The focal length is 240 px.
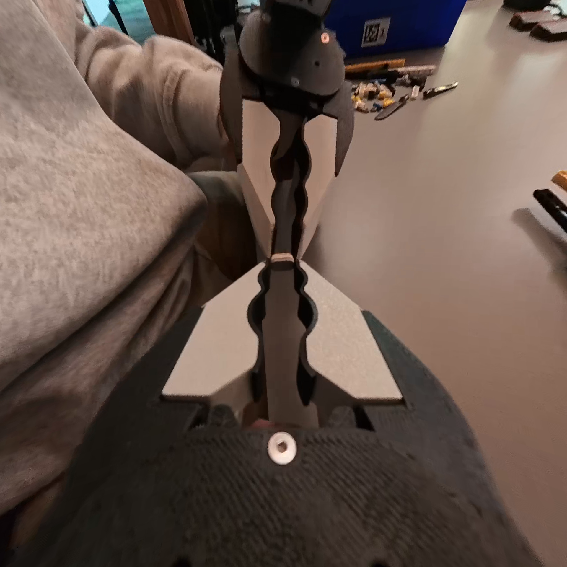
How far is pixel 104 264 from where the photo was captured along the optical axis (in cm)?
12.6

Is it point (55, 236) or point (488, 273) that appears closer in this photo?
point (55, 236)

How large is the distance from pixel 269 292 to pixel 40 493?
17.6 centimetres

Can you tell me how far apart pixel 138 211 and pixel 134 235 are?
0.023 metres

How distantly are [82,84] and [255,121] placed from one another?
0.530 ft

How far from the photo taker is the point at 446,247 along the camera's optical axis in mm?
203

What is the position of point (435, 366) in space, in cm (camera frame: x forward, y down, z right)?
(15.6, 5.5, 9.9)

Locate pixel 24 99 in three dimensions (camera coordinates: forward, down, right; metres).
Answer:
(0.149, -0.115, -0.162)

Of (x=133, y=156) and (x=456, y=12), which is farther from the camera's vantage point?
(x=456, y=12)

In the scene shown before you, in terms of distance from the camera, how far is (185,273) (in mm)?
205

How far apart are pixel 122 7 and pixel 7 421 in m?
5.994

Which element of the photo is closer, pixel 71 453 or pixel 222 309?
pixel 222 309

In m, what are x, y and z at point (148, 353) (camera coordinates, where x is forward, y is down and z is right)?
(0.075, 0.022, -0.043)

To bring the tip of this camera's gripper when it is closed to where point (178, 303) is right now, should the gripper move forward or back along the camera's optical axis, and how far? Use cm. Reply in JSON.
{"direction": "forward", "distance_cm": 4.8}

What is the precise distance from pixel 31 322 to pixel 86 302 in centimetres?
2.1

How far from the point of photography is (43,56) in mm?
164

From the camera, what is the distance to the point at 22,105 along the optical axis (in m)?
0.146

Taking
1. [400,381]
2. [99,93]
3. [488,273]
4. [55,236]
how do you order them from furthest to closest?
[99,93] > [488,273] > [55,236] > [400,381]

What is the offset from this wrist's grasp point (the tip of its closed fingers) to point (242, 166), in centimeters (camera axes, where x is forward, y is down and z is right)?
(-0.3, -5.9, -2.6)

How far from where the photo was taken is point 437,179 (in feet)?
0.810

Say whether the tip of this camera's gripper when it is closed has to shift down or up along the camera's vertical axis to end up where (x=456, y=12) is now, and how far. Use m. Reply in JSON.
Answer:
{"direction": "up", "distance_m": 0.413}

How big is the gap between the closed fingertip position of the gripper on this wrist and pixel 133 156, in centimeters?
15.2

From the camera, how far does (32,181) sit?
0.127 m

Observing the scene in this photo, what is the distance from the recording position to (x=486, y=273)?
0.187m

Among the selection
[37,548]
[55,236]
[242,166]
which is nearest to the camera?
[37,548]

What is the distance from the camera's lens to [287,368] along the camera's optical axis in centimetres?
16.3

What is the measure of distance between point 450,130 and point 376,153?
0.327 ft
